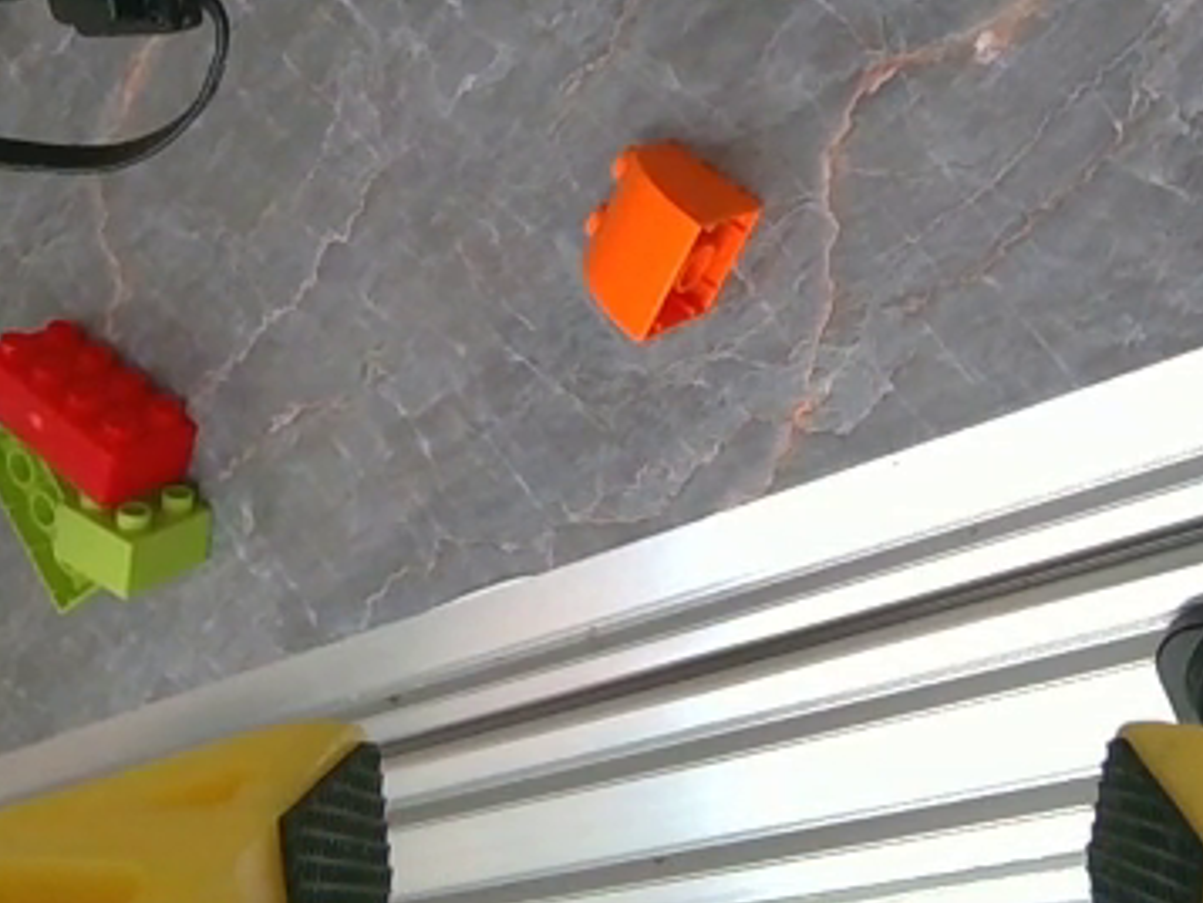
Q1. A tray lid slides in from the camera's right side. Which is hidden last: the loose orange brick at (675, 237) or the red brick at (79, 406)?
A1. The red brick

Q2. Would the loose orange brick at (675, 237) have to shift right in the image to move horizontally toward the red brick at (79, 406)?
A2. No

